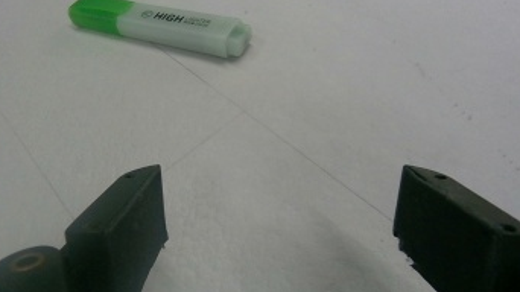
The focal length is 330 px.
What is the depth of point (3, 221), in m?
0.14
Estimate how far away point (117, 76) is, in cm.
19.1
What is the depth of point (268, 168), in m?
0.15
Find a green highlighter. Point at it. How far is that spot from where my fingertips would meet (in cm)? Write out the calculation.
Where the fingertips would meet: pixel (276, 186), depth: about 11.2 cm
Green highlighter: pixel (212, 34), depth: about 18.4 cm
Forward = object depth - fingertip depth = 18.4 - 11.2 = 7.2 cm
Right of the fingertips: about -3.0 cm
Down from the fingertips: about -8.0 cm
Straight-line distance = sqrt(forward^2 + right^2 + down^2) = sqrt(7.2^2 + (-3.0)^2 + (-8.0)^2) = 11.2 cm
